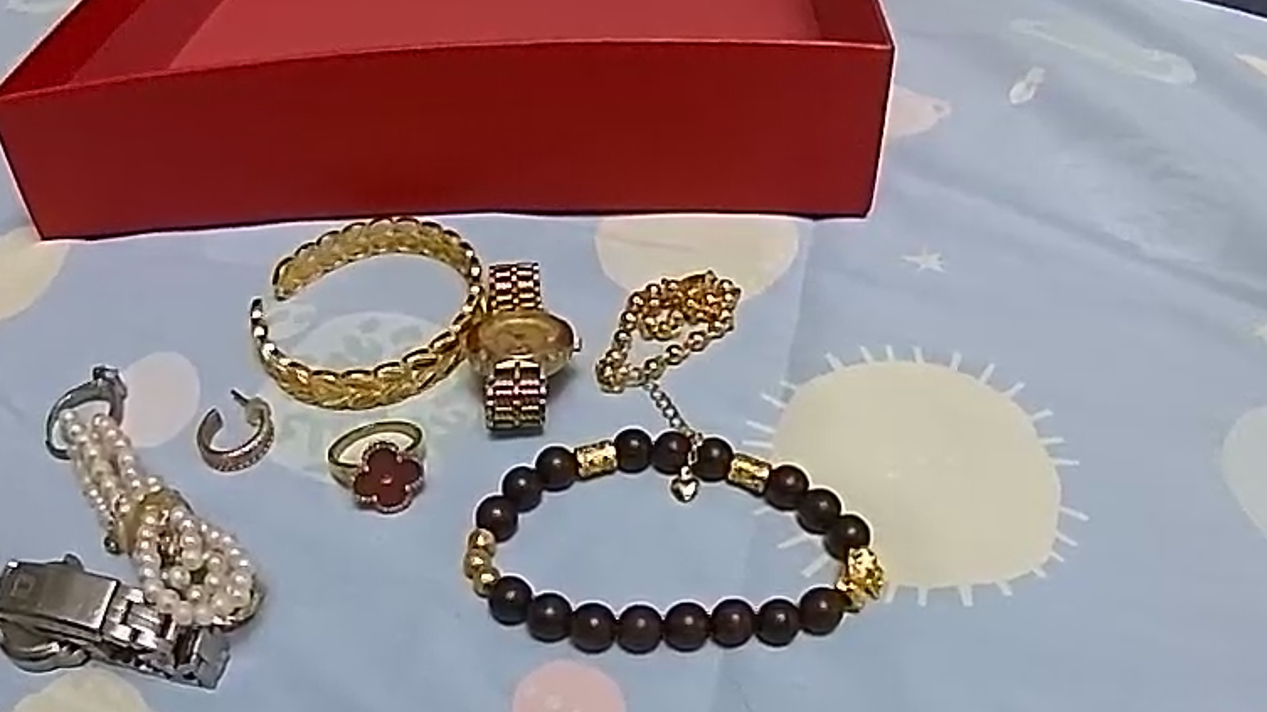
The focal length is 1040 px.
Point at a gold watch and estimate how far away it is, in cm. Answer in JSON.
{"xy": [524, 342], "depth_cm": 21.1}
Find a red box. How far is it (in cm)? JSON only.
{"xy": [514, 7], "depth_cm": 34.2}
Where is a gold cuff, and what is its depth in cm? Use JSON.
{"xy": [392, 381], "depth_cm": 21.5}
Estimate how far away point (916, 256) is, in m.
0.251
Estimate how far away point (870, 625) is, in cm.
18.3
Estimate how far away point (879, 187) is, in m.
0.269
